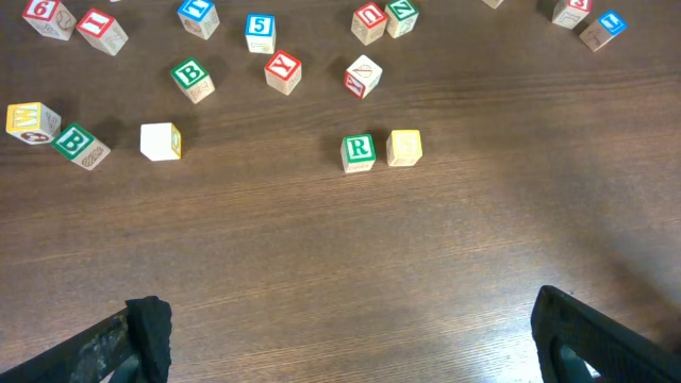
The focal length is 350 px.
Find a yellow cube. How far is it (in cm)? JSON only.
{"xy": [405, 152], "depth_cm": 36.3}
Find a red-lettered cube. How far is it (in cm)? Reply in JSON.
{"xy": [100, 30], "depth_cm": 36.8}
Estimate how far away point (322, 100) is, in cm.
40.5
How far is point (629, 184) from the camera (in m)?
0.41
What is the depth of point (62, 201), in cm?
34.7
